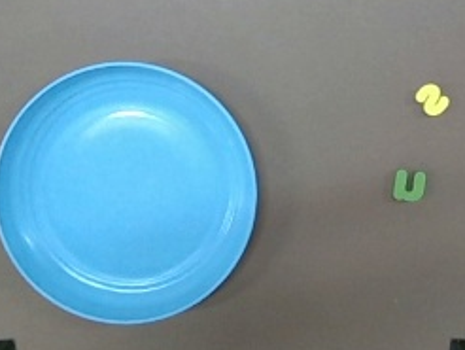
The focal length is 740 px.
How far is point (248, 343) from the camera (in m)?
0.579
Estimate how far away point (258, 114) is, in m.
0.571
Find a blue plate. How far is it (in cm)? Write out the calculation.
Location: (127, 192)
Edge pixels: (124, 63), (124, 322)
Apparent size = 322 - 63 = 259 px
True size ≈ 19.8 cm
Distance = focal length × true size / apparent size = 740 × 19.8 / 259 = 56.6 cm
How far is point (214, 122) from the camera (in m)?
0.558
